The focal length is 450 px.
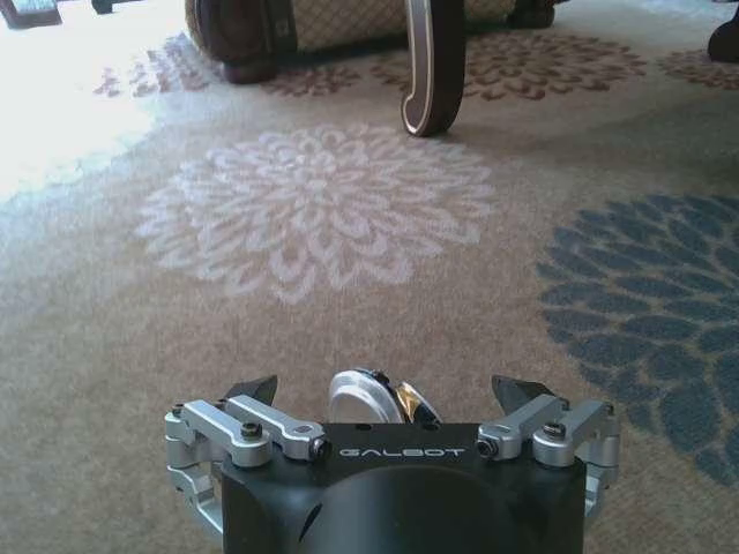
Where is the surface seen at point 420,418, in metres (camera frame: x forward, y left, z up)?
(0.244, -0.031, -0.074)

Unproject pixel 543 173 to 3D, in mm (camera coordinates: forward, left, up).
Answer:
(556, -223, 133)

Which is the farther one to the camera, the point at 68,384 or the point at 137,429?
the point at 68,384

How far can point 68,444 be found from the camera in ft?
0.992

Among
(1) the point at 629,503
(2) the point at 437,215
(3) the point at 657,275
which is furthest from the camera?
(2) the point at 437,215

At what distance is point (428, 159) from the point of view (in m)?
0.613

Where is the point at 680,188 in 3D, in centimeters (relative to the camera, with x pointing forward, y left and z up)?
(50.2, -35.8, 10.4)

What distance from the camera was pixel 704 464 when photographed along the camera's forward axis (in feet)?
0.848

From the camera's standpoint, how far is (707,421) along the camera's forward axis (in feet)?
0.916

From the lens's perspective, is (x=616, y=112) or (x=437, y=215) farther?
(x=616, y=112)

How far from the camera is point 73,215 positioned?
565 mm

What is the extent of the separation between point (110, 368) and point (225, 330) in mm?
92

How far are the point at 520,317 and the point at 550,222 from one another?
155 mm

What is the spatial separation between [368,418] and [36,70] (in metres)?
1.517

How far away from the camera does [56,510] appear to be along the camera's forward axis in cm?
26.7

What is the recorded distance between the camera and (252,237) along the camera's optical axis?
0.491 metres

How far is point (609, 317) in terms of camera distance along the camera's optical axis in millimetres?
356

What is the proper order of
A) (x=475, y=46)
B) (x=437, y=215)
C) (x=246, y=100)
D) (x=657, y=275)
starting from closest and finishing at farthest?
(x=657, y=275) < (x=437, y=215) < (x=246, y=100) < (x=475, y=46)

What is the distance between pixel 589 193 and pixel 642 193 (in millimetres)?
56

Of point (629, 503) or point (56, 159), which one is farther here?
point (56, 159)

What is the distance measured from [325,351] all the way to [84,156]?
0.617m

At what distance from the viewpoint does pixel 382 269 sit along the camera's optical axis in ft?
1.404

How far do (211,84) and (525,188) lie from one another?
31.14 inches
